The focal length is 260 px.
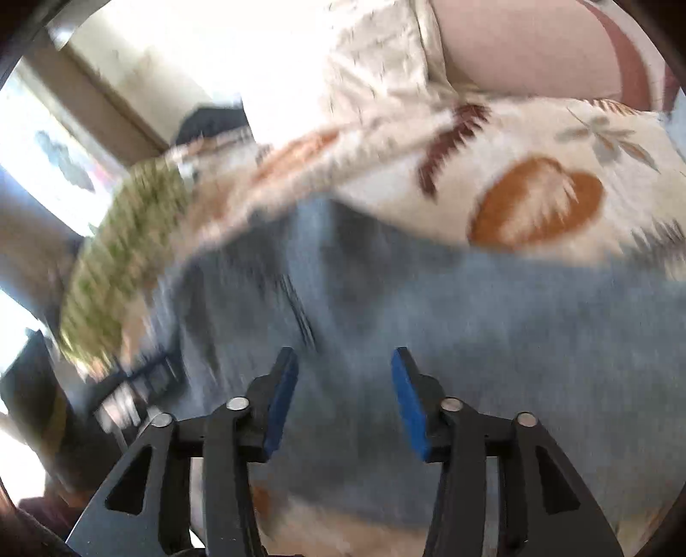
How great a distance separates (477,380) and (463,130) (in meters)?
0.284

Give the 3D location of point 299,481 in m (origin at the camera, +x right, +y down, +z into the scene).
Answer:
(-0.028, 0.134, 0.143)

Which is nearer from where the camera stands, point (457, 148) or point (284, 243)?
point (284, 243)

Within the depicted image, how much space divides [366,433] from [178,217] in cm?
57.3

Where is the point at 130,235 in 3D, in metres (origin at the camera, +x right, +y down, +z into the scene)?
(-0.424, -0.103, 0.400)

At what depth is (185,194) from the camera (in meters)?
0.521

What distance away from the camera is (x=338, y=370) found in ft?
0.567

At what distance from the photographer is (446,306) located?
168mm

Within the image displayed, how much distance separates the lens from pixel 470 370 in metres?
0.139

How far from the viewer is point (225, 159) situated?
514mm

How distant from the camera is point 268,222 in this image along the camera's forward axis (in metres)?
0.223

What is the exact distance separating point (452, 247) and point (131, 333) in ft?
1.584

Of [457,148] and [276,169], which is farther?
[276,169]

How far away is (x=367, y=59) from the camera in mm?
271

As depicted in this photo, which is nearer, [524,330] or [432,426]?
[432,426]

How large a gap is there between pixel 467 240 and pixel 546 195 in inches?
3.83

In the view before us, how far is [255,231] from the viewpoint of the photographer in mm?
224

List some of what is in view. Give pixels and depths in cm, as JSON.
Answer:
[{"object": "pants", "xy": [471, 325], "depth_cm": 15.6}]
